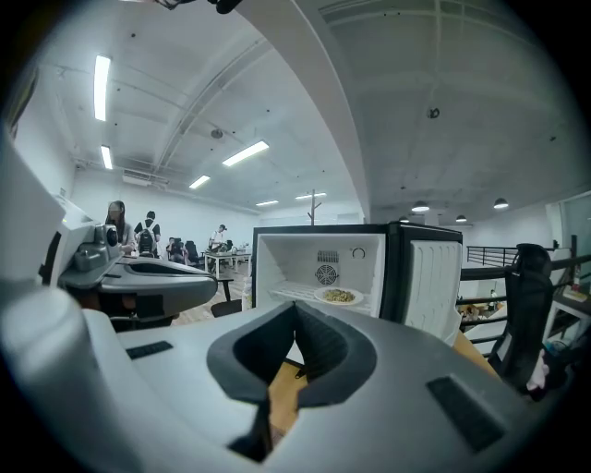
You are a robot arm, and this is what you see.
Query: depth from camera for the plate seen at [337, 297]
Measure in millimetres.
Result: 387 millimetres
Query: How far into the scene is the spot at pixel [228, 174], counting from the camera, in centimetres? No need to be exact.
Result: 420 centimetres
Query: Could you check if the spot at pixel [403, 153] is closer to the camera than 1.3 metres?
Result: nope
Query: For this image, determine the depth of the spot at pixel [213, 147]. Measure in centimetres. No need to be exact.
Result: 291 centimetres
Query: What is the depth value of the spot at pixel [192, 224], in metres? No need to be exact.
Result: 4.77 metres
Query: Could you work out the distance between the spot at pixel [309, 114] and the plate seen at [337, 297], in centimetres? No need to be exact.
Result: 303 centimetres
